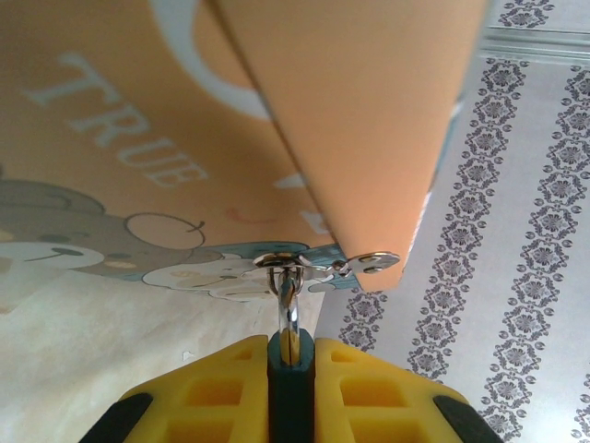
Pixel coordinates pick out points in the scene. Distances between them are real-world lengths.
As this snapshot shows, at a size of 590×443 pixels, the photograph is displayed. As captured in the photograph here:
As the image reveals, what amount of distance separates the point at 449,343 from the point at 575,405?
0.207 meters

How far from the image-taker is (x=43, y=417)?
5.69 inches

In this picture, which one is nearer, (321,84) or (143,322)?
(321,84)

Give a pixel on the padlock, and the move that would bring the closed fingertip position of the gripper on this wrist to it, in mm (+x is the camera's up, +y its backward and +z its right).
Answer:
[290, 393], offset (0, 20, 0)

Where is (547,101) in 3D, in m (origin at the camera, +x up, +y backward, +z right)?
(0.217, -0.631, 0.455)

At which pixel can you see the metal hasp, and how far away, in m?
[305, 266], 0.090 m

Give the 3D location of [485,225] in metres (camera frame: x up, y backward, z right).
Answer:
(-0.002, -0.648, 0.353)

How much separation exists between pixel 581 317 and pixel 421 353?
0.264m

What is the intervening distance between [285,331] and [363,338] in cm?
66.1

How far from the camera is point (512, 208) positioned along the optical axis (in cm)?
63.7

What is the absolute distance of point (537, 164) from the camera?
630 mm

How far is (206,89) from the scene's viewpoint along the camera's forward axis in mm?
37

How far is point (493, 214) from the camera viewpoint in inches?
25.42

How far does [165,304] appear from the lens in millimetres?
205

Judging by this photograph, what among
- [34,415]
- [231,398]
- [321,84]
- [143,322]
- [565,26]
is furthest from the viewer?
[565,26]

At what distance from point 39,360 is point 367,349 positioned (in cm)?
63.4

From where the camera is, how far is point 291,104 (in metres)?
0.039

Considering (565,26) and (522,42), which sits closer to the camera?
(565,26)

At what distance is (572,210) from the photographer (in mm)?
609
